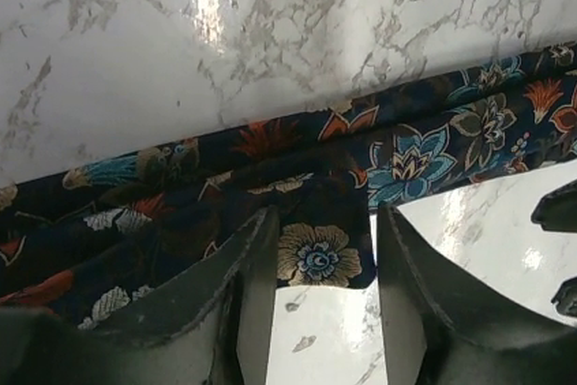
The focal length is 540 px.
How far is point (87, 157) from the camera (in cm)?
14.4
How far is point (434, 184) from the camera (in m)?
0.196
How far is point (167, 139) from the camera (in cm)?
15.3
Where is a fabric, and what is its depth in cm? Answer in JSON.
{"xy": [75, 242], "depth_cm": 14.0}
